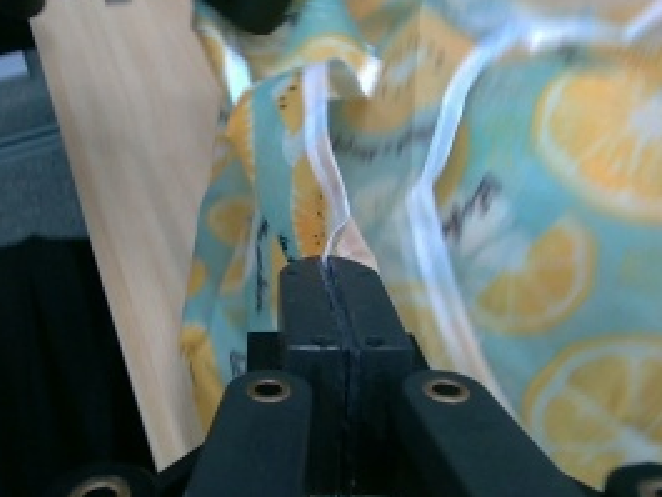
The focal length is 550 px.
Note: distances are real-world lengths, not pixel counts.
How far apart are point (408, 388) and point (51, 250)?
353 mm

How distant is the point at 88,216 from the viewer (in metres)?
0.276

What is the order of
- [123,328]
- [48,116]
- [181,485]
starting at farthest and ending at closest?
[48,116], [123,328], [181,485]

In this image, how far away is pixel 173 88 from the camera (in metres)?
0.352

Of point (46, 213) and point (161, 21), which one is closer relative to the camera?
point (161, 21)

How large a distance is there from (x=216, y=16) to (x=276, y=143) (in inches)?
3.03

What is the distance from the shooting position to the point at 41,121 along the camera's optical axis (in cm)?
123.5

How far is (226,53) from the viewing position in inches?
7.16

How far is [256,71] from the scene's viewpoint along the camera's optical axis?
0.182 metres

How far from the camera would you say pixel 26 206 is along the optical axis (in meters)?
1.066

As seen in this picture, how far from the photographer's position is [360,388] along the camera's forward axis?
80 mm

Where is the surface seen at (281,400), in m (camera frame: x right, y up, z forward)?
(-0.006, -0.019, 0.068)

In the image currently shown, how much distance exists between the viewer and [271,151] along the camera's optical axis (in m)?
0.138

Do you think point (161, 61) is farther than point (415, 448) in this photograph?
Yes

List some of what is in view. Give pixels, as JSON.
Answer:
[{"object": "cloth", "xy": [648, 128]}]

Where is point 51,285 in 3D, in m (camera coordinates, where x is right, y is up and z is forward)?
(-0.177, -0.024, 0.327)

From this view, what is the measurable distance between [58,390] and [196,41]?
0.844 ft

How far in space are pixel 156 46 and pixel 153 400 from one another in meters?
0.275
